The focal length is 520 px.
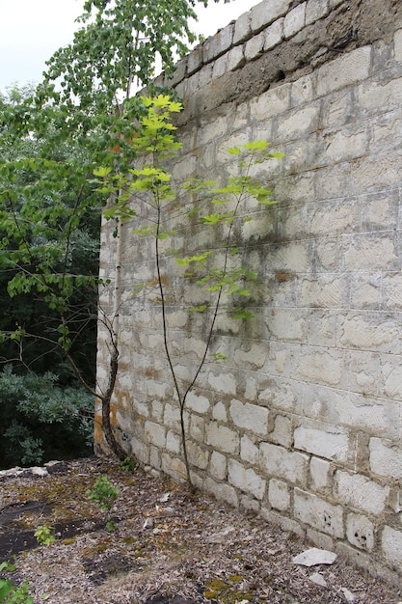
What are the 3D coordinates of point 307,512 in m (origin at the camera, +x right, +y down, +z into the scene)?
(0.52, 1.03, 2.56)

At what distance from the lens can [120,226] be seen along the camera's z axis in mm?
4480

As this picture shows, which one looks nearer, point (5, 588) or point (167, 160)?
point (5, 588)

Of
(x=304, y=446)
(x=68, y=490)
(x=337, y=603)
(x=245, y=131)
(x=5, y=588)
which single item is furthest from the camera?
(x=68, y=490)

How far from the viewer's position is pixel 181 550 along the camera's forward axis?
8.57 feet

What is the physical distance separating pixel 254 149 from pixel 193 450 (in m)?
1.93

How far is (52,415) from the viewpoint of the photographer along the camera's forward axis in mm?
6344

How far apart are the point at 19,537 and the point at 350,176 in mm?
2548

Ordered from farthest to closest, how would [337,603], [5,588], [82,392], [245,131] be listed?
1. [82,392]
2. [245,131]
3. [337,603]
4. [5,588]

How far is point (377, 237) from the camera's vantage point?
88.4 inches

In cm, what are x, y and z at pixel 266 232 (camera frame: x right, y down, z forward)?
(36, -38, 286)

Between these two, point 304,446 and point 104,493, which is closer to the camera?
point 304,446

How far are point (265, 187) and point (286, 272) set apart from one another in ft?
1.67

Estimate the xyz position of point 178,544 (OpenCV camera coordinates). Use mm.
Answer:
(-114, 1243, 2682)

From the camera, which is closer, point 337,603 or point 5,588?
point 5,588

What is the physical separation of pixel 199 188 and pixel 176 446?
175cm

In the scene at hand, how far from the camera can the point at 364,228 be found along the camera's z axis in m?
2.30

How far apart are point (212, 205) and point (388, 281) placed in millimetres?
1452

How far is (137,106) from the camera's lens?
355 centimetres

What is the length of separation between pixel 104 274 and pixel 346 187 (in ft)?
9.12

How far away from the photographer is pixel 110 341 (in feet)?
15.0

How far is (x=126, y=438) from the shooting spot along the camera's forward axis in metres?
4.29

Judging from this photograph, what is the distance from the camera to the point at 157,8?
418cm
